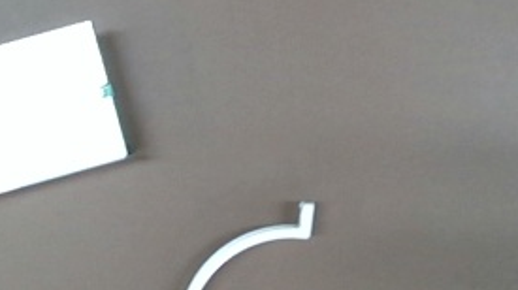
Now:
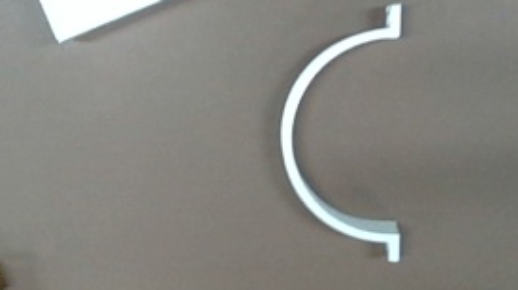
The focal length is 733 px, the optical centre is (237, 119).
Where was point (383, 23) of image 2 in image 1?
[294, 220]
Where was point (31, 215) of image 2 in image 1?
out of view
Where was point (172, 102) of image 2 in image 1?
[66, 278]
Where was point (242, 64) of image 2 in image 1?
[144, 246]
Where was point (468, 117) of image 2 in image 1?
out of view
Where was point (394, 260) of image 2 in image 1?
out of view
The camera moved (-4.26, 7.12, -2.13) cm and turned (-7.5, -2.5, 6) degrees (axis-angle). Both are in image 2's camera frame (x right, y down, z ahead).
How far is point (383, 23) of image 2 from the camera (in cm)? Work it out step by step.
In image 1: (294, 220)
Lens distortion: small
Corrected for the turn = (294, 220) rotated by (7.5, 2.5, -6) degrees = (331, 116)
Disparity in y = 116 - 23 = 93 px
Pixels from centre = 116 - 119 = -3 px
Depth = (focal length * move down - pixels from centre * move ahead) / disparity = (733 * 7.12 - (-3) * (-2.13)) / 93 = (5218.96 - 6.39) / 93 = 5212.57 / 93 = 56.0 cm
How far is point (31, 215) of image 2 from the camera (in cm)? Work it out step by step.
In image 1: out of view, so can't triangulate
Depth by eye ~ 60.4 cm
